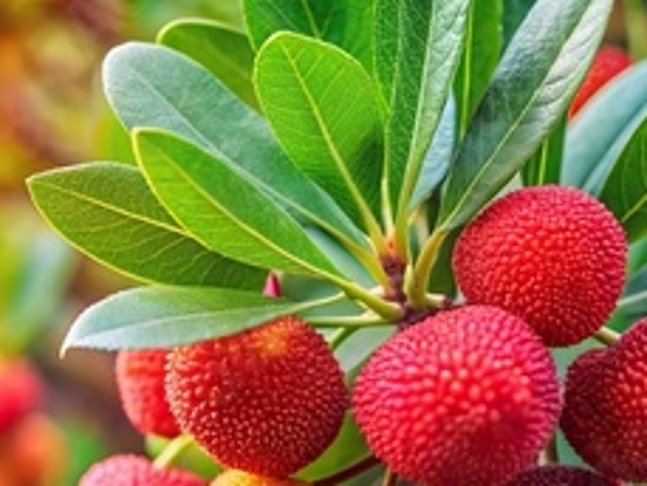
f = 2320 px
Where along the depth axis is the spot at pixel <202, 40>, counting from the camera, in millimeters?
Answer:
281
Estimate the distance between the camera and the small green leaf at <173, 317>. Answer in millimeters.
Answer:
244
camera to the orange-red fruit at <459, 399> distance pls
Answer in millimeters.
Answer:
237
